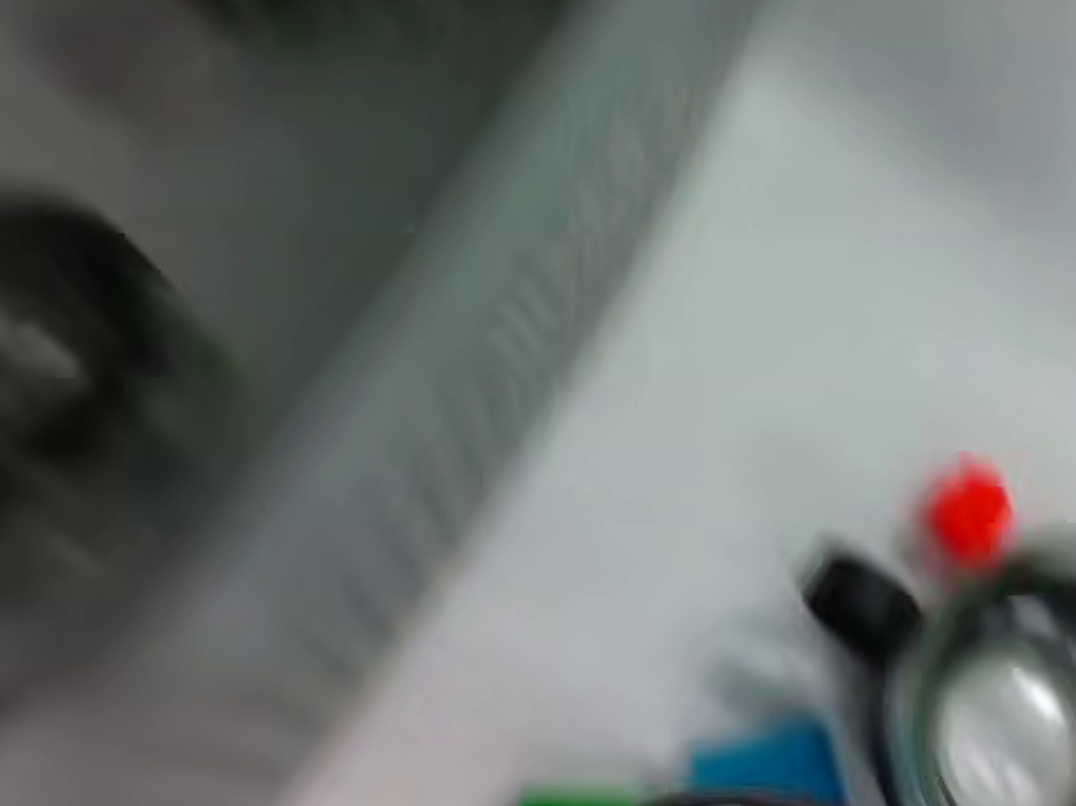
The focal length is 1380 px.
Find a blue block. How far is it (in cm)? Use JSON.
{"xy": [787, 761], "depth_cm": 30.3}
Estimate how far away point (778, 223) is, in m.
0.336
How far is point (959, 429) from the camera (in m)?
0.329
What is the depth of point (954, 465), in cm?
32.6
